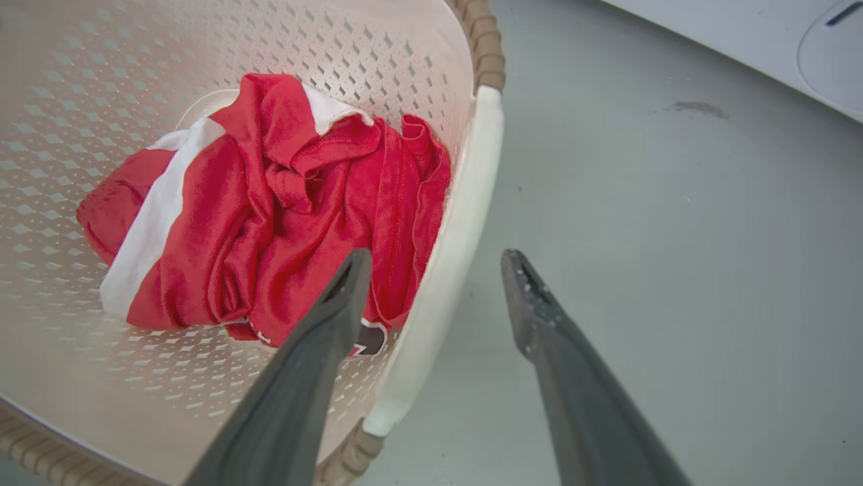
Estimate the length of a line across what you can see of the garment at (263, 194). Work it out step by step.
True span ~ 19.1 cm
Edges: (243, 338), (280, 75)
Span in pixels = sqrt((280 - 243)**2 + (338 - 75)**2) = 266 px
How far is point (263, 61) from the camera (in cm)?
26.1
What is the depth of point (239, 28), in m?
0.237
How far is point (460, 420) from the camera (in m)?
0.252
